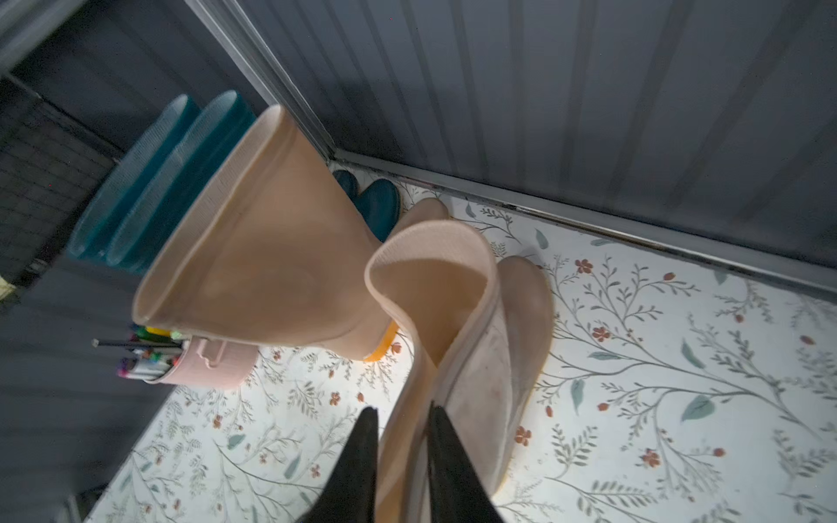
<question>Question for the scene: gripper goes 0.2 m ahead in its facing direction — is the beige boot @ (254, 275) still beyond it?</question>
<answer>no</answer>
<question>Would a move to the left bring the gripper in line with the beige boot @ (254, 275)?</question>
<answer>yes</answer>
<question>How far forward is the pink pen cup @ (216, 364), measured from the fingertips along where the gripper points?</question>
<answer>237 mm</answer>
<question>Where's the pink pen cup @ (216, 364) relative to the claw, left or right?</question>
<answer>left</answer>
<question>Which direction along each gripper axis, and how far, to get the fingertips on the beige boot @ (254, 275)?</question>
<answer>118 mm to the left, 25 mm down, 133 mm forward</answer>
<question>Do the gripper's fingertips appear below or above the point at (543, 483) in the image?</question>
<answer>above</answer>
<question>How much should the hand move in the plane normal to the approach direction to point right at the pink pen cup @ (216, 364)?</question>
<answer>264 mm to the left, 218 mm down</answer>
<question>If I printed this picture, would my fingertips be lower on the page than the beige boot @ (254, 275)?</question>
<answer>yes</answer>
